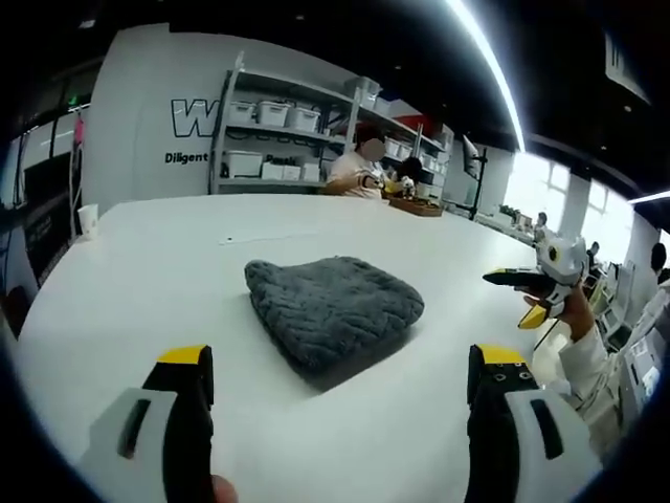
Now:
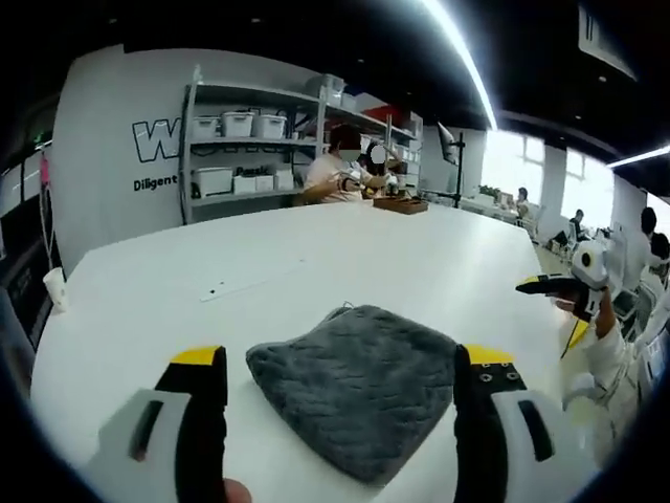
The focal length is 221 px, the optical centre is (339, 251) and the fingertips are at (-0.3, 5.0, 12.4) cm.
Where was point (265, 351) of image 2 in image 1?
[259, 263]
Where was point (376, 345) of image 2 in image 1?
[348, 278]
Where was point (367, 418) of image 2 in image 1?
[323, 317]
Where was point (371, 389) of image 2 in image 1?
[333, 301]
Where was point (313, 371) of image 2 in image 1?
[292, 284]
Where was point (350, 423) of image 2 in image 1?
[307, 316]
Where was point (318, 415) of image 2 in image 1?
[284, 306]
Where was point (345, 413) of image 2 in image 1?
[306, 309]
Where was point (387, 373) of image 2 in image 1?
[351, 295]
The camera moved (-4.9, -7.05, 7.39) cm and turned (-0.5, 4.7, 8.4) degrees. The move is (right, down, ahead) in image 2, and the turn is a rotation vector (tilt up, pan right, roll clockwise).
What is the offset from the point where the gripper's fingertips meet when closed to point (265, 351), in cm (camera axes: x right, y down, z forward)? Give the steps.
Match in image 1: (259, 263)
Lens distortion: too large to triangulate
Depth by eye ≈ 19.7 cm
Right of the camera ≈ -7.5 cm
Down from the camera ≈ 10.0 cm
Offset = (right, down, depth) - fingertips = (-7.5, 10.0, 19.7) - (-0.3, 5.0, 12.4) = (-7.2, 5.0, 7.3) cm
Between the fingers? no
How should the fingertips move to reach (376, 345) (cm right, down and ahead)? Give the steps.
Match in image 1: (348, 278)
Lens distortion: too large to triangulate
Depth by eye ≈ 23.1 cm
Right of the camera ≈ 4.2 cm
Down from the camera ≈ 10.6 cm
Offset = (right, down, depth) - fingertips = (4.2, 10.6, 23.1) - (-0.3, 5.0, 12.4) = (4.5, 5.6, 10.7) cm
Between the fingers? no
